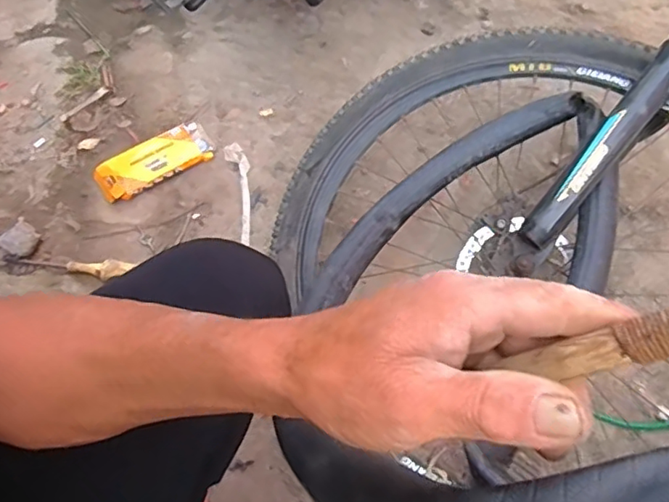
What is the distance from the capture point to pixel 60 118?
975mm

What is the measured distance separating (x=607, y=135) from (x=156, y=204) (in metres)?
0.64

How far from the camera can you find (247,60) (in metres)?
1.03

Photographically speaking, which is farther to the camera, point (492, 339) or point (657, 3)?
point (657, 3)

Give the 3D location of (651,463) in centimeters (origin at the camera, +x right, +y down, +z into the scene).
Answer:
(11.5, 7.7, 20.7)

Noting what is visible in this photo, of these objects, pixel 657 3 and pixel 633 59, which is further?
pixel 657 3

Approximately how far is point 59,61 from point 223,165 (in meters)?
0.40

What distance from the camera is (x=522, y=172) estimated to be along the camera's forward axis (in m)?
0.88

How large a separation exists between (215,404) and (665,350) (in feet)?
0.64

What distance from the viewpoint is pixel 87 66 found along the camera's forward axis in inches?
40.61

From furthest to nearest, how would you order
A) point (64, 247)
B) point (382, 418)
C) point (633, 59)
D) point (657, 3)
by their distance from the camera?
point (657, 3) > point (64, 247) > point (633, 59) > point (382, 418)

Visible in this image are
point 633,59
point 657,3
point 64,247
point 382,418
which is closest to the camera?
point 382,418

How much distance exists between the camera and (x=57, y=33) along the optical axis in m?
1.10

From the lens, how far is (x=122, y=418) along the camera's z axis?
1.036 ft

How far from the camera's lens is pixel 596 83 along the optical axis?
0.73m

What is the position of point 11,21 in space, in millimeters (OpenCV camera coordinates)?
(-632, -449, 1121)

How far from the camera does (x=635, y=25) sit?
101.8 cm

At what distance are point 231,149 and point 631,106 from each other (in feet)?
1.92

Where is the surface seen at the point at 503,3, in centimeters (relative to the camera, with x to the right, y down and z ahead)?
(31.2, -45.6, 105.6)

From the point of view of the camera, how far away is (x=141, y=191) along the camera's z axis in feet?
2.98

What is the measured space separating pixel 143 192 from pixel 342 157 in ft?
1.11

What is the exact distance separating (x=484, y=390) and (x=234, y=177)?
772 millimetres
